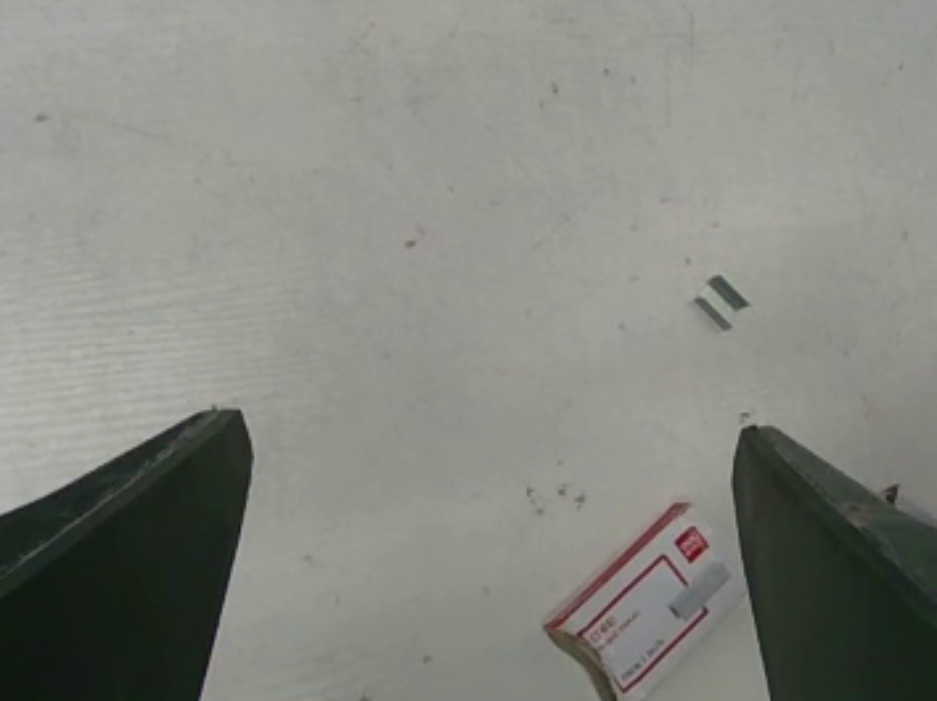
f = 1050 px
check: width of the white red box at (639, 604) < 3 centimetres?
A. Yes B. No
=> B
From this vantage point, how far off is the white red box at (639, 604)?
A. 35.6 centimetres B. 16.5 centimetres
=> A
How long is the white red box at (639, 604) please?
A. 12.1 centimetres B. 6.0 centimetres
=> B
